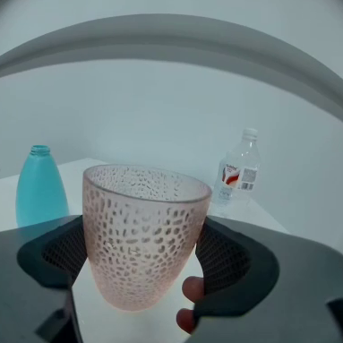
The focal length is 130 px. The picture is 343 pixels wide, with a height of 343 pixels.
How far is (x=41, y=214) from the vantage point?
12.1 centimetres

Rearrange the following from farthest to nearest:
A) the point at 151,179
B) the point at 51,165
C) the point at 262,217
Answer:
the point at 262,217
the point at 51,165
the point at 151,179

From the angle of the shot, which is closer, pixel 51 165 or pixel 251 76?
pixel 51 165

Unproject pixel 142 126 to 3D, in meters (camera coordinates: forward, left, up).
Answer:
(0.607, 0.133, 0.212)

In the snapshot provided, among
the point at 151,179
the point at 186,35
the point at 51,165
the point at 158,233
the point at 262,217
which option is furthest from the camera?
the point at 186,35

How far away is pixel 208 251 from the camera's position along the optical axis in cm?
7.9

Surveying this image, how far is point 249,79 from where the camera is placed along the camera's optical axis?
0.535m

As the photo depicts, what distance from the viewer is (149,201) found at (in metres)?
0.053

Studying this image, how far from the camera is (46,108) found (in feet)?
1.915

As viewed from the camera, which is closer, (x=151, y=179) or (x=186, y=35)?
(x=151, y=179)

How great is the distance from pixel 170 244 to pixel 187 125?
59.5cm

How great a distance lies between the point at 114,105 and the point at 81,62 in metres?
0.372

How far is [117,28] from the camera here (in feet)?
1.357

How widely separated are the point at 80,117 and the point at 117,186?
2.438 feet

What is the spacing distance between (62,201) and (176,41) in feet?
2.564

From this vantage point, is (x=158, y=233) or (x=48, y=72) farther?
(x=48, y=72)

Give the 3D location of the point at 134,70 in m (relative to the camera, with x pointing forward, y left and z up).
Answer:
(0.534, 0.164, 0.496)

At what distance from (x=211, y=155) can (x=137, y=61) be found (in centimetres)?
59.0

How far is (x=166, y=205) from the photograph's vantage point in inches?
2.17

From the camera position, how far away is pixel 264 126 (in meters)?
0.590

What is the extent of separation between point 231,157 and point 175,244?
26.1 centimetres

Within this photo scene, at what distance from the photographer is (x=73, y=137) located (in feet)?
2.065

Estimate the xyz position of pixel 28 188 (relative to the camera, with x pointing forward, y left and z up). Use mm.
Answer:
(109, 167, -28)
